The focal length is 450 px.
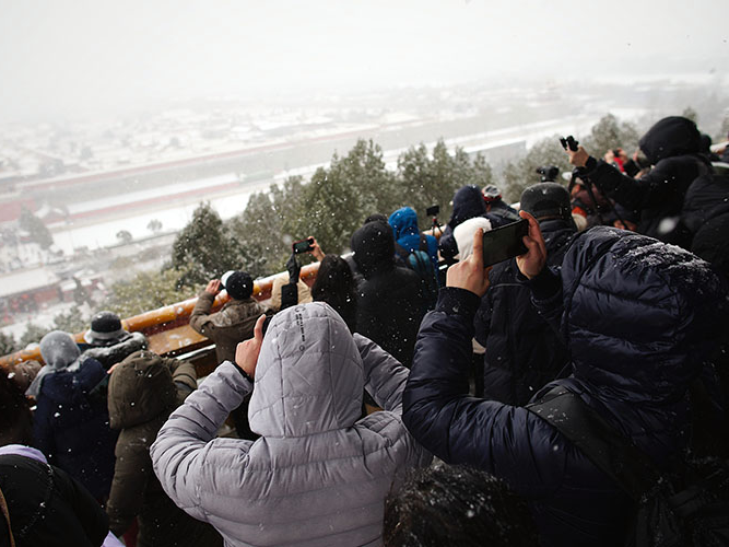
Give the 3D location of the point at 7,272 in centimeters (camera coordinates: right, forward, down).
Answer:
(-2146, 2665, -3)

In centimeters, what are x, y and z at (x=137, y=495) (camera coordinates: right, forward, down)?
(-85, 166, 83)

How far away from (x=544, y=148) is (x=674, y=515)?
76.2 ft

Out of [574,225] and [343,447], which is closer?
[343,447]

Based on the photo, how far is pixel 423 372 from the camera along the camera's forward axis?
0.98 metres

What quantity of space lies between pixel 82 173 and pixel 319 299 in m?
43.3

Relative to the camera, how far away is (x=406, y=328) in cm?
219

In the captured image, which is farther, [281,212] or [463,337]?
[281,212]

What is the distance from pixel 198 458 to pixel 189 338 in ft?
7.39

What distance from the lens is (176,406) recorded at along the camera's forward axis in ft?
5.79

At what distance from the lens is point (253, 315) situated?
2.28 meters

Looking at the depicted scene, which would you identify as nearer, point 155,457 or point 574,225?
point 155,457

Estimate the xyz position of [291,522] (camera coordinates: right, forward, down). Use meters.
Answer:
(-0.16, 0.96, 0.53)

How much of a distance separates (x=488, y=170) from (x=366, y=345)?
19306 millimetres

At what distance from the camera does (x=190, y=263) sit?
10635 millimetres

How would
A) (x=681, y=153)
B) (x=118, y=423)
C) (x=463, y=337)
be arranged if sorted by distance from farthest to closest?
1. (x=681, y=153)
2. (x=118, y=423)
3. (x=463, y=337)

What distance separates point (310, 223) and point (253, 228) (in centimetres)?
461

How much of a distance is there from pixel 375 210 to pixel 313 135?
29179 millimetres

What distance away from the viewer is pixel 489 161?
78.0ft

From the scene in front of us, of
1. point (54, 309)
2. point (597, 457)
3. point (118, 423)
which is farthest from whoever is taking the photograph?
point (54, 309)

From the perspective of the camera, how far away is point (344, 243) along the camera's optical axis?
13.1 m

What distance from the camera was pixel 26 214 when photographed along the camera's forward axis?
90.9 feet

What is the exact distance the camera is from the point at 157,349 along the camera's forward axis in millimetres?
2972
